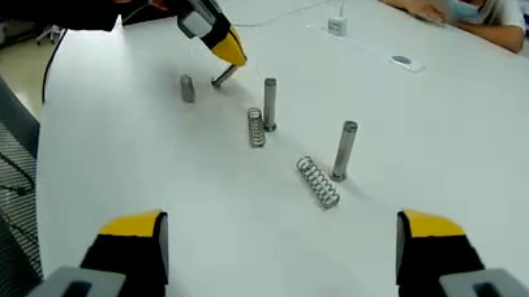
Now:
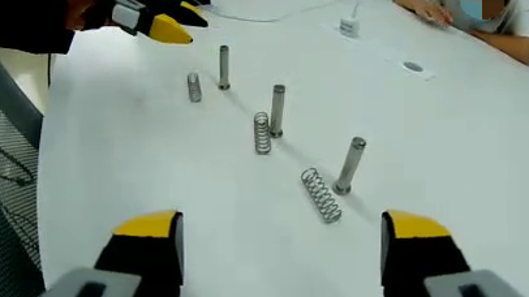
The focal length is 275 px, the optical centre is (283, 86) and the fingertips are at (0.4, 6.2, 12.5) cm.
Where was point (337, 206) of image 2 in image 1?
[334, 191]
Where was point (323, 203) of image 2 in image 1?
[320, 190]
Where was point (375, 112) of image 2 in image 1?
[367, 104]
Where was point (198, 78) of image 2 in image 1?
[191, 80]
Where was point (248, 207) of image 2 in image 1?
[244, 199]
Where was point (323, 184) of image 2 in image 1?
[319, 171]
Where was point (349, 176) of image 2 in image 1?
[344, 162]
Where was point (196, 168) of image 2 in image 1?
[191, 165]
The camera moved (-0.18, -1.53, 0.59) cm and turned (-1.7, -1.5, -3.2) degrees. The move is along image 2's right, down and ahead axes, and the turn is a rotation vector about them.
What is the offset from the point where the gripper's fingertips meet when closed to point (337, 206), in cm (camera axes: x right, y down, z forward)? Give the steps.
Match in image 1: (334, 191)
Lens distortion: too large to triangulate
Depth by eye ≈ 20.1 cm
Right of the camera ≈ 4.3 cm
Down from the camera ≈ 9.6 cm
Offset = (right, down, depth) - fingertips = (4.3, 9.6, 20.1) - (0.4, 6.2, 12.5) = (3.9, 3.4, 7.6) cm
If I closed now, would that point be between the fingertips? no
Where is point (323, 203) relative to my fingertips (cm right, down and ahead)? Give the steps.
Match in image 1: (320, 190)
Lens distortion: too large to triangulate
Depth by eye ≈ 20.5 cm
Right of the camera ≈ 3.2 cm
Down from the camera ≈ 9.5 cm
Offset = (right, down, depth) - fingertips = (3.2, 9.5, 20.5) - (0.4, 6.2, 12.5) = (2.8, 3.3, 8.0) cm
If I closed now, would that point be between the fingertips? no
